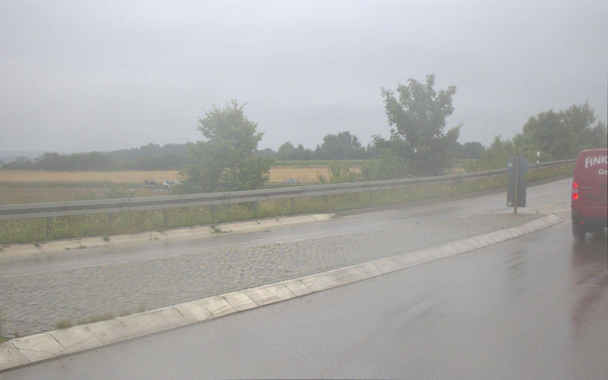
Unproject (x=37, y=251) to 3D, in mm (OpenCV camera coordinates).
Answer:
(-5087, 1251, 20849)

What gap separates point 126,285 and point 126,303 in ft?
5.48

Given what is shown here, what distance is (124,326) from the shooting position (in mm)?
9984

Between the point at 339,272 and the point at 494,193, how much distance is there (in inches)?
1136

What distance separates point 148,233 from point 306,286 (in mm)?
11140

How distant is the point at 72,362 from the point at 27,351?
393 mm

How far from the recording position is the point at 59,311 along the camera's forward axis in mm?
10547

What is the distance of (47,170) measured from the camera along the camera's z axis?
386 inches

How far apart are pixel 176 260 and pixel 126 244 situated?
264 inches

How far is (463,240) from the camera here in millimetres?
20583

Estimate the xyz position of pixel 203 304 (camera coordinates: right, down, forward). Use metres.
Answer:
(-1.03, 1.24, 11.45)

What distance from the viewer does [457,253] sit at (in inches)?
750

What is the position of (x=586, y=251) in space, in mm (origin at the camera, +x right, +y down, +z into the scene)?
(5691, 1306, 21695)

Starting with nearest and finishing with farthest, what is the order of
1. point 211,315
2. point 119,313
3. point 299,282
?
point 119,313 < point 211,315 < point 299,282

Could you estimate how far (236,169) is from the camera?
3667 cm

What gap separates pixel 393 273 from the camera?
16059 millimetres

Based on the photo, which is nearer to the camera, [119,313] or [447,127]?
[119,313]

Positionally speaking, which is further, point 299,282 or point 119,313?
point 299,282

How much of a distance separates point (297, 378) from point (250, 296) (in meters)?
4.04

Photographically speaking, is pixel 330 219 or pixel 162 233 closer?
pixel 162 233

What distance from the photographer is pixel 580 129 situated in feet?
261

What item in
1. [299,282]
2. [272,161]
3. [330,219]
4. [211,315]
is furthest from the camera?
[272,161]

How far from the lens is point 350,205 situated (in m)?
32.6
